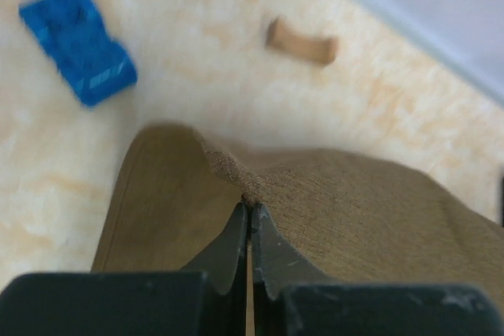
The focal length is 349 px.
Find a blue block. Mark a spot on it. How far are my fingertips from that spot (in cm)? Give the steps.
Where the fingertips would meet: pixel (252, 213), depth ~ 14.9 cm
Blue block: pixel (79, 41), depth ~ 27.5 cm
Forward = object depth - fingertip depth = 27.5 - 14.9 = 12.6 cm
Right of the fingertips ~ -13.8 cm
Down from the fingertips ~ -12.0 cm
Distance = sqrt(forward**2 + right**2 + down**2) = sqrt(12.6**2 + (-13.8)**2 + (-12.0)**2) = 22.2 cm
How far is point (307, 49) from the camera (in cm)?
38.4
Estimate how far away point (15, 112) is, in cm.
28.5
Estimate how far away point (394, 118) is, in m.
0.44
